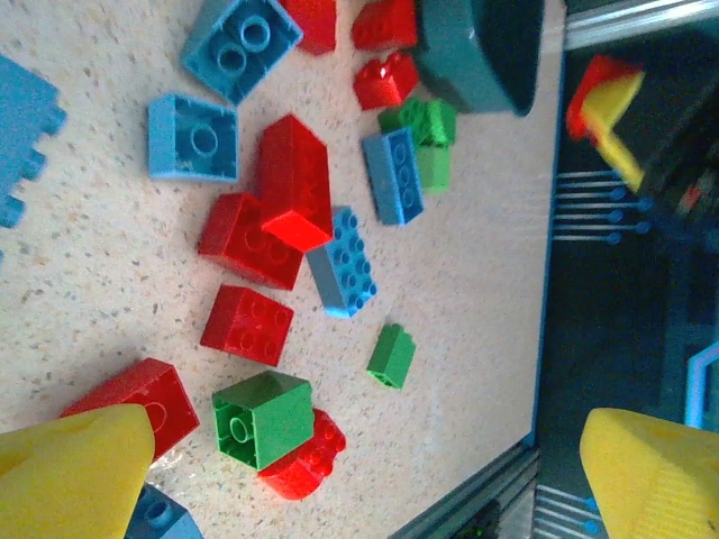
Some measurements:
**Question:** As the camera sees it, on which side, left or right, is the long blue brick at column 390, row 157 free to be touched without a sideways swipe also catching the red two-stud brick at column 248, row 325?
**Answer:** right

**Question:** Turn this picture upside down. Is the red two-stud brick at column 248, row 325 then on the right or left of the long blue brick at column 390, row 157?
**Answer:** right

